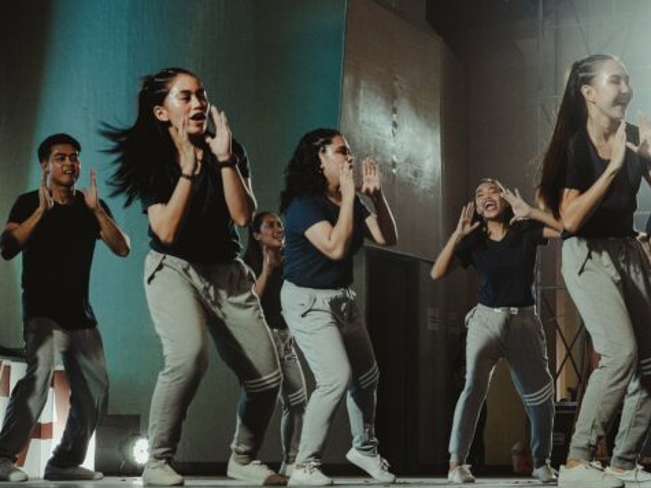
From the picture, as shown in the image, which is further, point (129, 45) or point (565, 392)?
point (565, 392)

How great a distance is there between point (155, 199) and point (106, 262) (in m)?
5.13

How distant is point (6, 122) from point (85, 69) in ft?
2.77

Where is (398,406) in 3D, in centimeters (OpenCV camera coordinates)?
(75, 167, 1279)

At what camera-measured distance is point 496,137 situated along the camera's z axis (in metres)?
17.2

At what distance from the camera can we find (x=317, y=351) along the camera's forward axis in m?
5.52

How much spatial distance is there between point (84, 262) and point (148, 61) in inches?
184

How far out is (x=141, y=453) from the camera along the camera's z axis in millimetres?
9315

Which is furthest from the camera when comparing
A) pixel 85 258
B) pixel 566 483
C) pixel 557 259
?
pixel 557 259

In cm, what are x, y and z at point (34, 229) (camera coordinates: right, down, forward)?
(-131, -6, 563)

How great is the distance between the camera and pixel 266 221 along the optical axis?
7.28 m

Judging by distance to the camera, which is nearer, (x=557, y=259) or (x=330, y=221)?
(x=330, y=221)

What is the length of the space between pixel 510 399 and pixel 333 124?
5038 millimetres

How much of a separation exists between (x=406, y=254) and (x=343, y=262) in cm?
626

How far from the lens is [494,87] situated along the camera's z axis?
17.3m

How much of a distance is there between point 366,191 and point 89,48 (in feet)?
17.3

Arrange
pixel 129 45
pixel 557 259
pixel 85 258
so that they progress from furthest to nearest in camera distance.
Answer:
pixel 557 259 > pixel 129 45 > pixel 85 258

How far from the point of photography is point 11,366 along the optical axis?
28.2 ft

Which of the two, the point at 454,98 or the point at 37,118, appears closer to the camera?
the point at 37,118

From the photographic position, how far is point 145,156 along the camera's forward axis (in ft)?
16.4

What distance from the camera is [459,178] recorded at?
16.8 meters

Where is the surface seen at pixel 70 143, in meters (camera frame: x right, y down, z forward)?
(-1.17, -0.46, 5.74)

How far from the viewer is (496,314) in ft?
21.4
